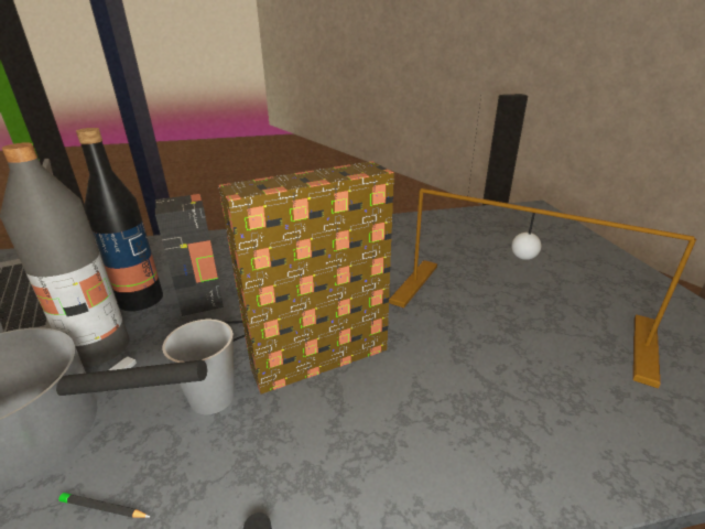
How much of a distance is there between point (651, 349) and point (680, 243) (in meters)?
1.758

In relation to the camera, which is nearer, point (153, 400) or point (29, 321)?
point (153, 400)

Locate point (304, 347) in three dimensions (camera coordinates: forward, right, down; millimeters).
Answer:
(567, -64, 112)

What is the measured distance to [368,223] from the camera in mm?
522

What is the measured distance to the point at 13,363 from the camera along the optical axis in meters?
0.560

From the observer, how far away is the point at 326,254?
51.5 centimetres

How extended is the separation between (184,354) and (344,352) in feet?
0.701

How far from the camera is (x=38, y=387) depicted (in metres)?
0.581

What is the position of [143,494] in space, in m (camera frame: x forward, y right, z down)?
(0.452, -0.223, 0.245)

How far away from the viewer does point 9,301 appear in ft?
2.451

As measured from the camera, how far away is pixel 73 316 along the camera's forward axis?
578 millimetres

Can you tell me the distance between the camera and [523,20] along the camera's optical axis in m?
2.264

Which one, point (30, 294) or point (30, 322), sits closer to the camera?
point (30, 322)

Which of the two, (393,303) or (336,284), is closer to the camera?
(336,284)

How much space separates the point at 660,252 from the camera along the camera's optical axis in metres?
2.060

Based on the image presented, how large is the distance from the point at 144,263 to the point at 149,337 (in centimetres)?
12.8

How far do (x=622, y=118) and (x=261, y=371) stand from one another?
2.199 metres

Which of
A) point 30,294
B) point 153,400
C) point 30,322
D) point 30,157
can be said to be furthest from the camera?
point 30,294

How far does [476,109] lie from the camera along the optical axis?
267.6 cm

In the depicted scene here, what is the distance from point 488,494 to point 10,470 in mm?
508

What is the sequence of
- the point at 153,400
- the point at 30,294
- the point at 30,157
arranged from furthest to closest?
1. the point at 30,294
2. the point at 153,400
3. the point at 30,157

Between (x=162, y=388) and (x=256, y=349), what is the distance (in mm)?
162

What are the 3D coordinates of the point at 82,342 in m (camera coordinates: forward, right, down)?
(0.599, -0.383, 0.110)
